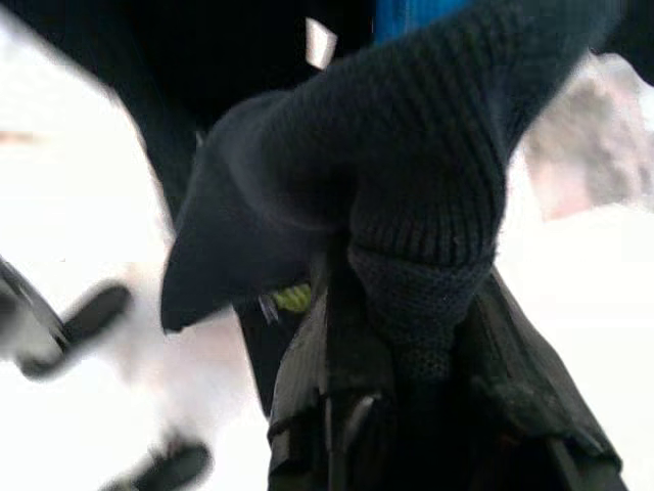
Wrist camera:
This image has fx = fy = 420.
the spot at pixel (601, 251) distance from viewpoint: 85 cm
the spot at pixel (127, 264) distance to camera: 76 cm
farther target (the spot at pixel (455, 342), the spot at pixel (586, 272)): the spot at pixel (586, 272)
